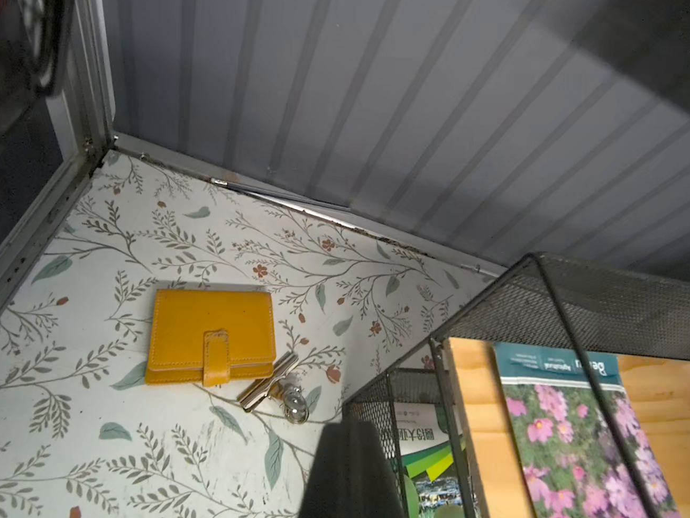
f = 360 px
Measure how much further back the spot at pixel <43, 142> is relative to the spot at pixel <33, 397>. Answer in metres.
0.092 meters
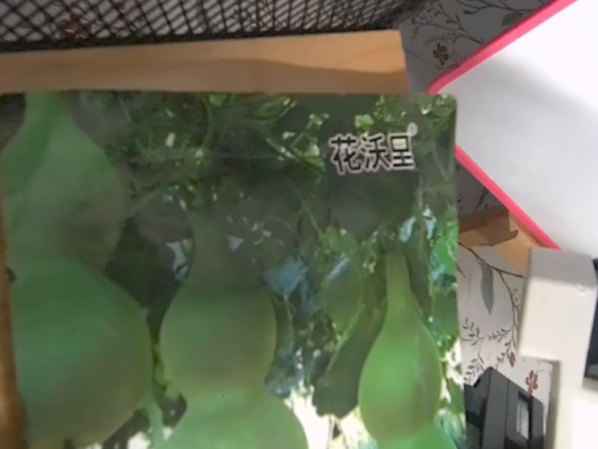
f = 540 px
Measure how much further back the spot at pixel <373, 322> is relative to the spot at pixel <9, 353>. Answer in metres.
0.036 meters
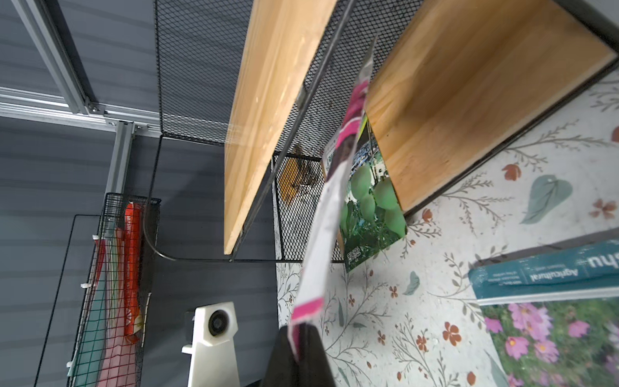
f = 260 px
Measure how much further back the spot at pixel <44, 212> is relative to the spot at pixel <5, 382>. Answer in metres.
0.098 meters
